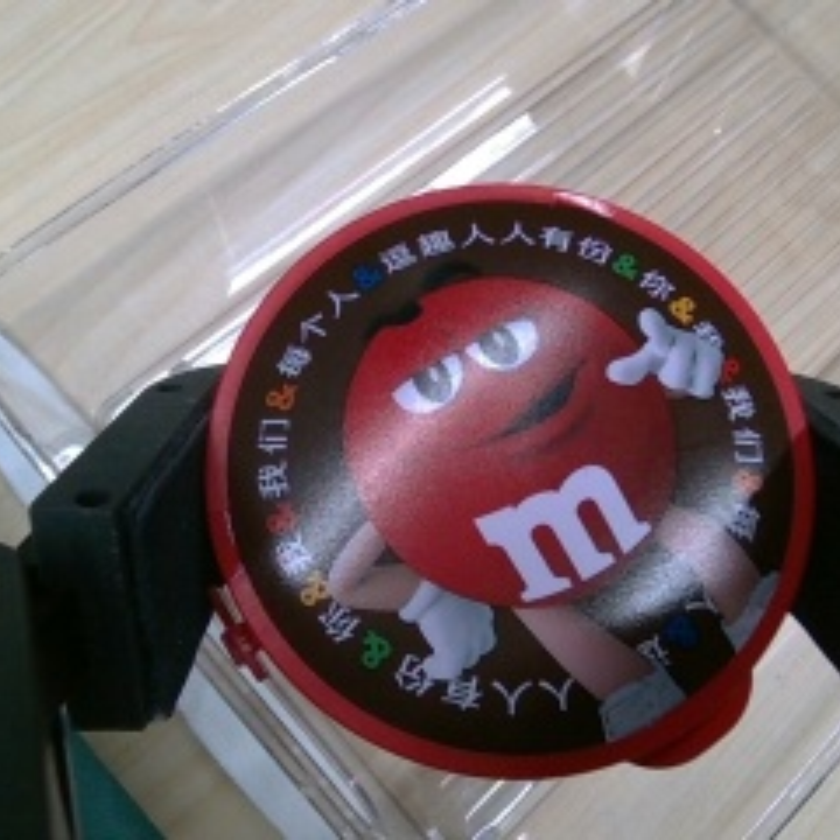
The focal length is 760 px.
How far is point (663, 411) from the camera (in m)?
0.070
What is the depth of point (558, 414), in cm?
6.9
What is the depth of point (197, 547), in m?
0.081
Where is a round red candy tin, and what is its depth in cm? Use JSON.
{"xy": [509, 446], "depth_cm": 6.9}
